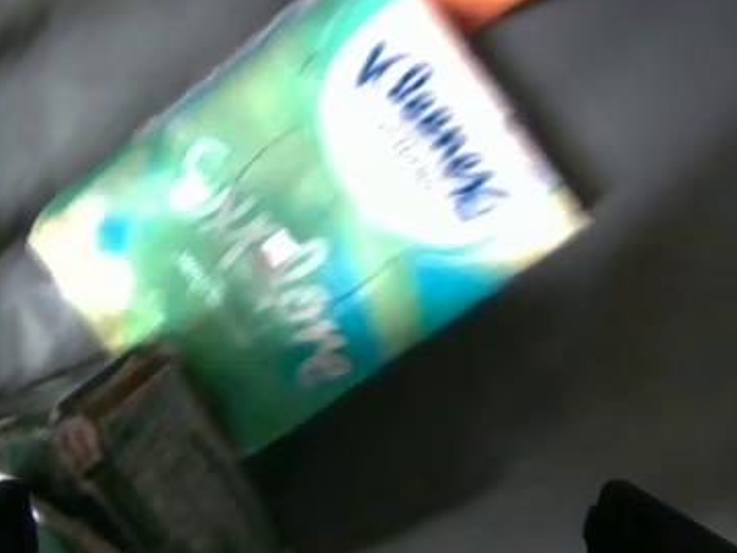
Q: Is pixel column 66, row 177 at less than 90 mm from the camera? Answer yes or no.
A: no
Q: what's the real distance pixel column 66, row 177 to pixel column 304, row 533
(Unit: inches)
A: 3.5 in
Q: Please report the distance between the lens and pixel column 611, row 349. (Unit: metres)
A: 0.135 m
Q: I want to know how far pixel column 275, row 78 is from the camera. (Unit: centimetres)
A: 9.9 cm
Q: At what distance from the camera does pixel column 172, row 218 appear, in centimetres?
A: 10.1 cm
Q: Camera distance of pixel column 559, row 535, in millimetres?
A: 142 mm
